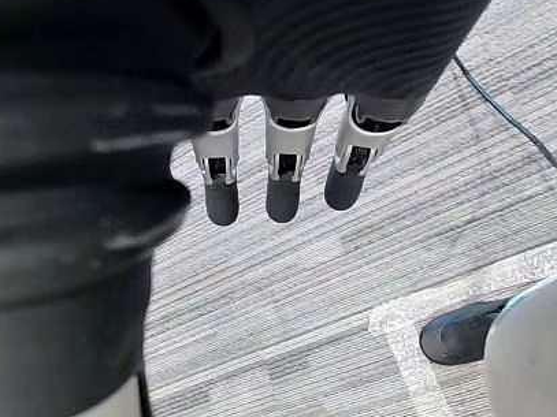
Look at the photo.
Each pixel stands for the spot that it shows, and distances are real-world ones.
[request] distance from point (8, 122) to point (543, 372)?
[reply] Approximately 218 mm
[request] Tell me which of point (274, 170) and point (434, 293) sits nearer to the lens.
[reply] Point (274, 170)
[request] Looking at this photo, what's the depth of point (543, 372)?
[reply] Approximately 183 mm
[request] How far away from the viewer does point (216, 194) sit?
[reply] Approximately 178 mm
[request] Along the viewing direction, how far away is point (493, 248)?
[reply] Approximately 523 mm
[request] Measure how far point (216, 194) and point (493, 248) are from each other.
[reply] Approximately 455 mm
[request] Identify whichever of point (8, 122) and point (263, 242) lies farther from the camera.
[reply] Point (263, 242)
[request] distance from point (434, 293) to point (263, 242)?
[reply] Approximately 248 mm
